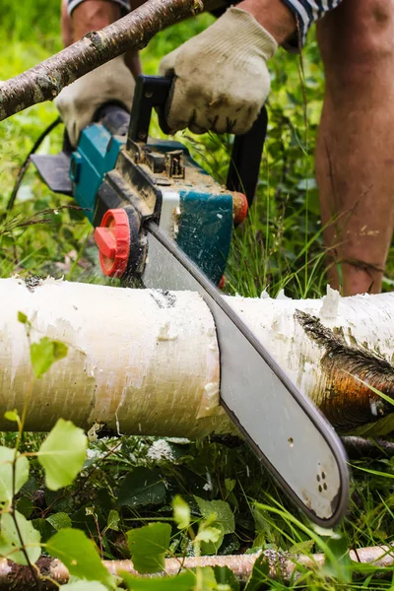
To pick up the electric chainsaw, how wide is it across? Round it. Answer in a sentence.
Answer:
From the image, the width of the electric chainsaw is estimated at 0.2 metres.
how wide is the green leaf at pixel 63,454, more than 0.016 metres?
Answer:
Yes
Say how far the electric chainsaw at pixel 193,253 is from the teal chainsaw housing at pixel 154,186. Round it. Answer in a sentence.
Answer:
The real-world distance between the electric chainsaw at pixel 193,253 and the teal chainsaw housing at pixel 154,186 is approximately 0.1 metres.
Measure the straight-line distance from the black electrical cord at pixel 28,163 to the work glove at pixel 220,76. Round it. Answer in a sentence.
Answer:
The actual distance between the black electrical cord at pixel 28,163 and the work glove at pixel 220,76 is close to 0.5 metres.
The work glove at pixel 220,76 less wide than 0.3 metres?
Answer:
Yes
